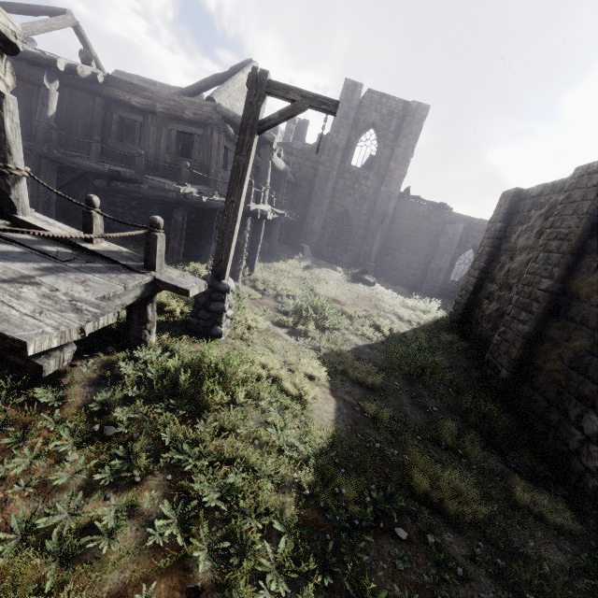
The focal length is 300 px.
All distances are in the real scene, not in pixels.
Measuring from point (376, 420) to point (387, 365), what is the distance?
317cm

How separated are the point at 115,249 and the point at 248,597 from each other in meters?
4.65

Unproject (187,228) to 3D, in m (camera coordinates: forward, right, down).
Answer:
(12.30, -4.60, -2.90)

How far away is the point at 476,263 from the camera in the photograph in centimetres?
1273

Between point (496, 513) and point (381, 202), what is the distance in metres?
20.6

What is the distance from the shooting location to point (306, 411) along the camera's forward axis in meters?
4.66

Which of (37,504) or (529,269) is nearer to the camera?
(37,504)

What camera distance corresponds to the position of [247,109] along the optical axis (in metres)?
4.98

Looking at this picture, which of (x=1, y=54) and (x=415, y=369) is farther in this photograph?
(x=415, y=369)

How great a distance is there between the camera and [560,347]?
7109mm

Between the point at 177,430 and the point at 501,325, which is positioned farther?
the point at 501,325

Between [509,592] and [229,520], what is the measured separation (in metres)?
2.74

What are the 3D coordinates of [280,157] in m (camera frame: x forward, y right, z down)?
(13.25, -0.81, -6.27)

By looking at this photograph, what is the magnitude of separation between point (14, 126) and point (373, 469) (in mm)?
6765

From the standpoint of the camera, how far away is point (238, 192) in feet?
17.4

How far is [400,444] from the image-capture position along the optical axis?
495 cm

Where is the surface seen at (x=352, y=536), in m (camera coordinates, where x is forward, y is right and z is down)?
(2.88, 0.52, 2.29)

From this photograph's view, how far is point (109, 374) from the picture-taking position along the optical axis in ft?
12.8

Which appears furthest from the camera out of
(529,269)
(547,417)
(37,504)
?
(529,269)

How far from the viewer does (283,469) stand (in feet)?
10.7

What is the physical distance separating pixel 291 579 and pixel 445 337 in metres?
10.2

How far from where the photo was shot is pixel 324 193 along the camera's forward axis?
21594mm

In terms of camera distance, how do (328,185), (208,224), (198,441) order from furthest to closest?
(328,185), (208,224), (198,441)
